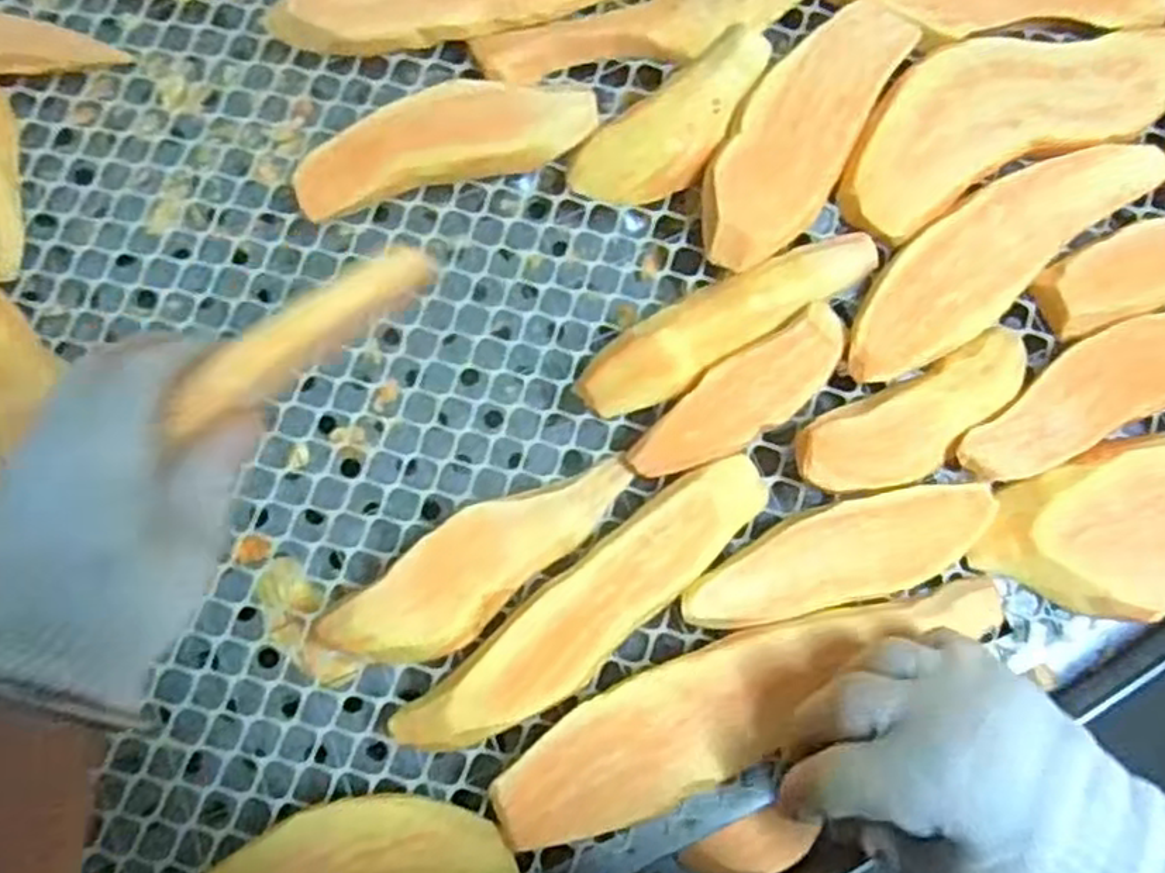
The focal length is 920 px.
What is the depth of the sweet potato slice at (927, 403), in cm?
46.2
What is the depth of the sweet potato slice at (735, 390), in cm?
45.6
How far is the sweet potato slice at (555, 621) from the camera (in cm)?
43.2
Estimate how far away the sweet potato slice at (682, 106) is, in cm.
48.2
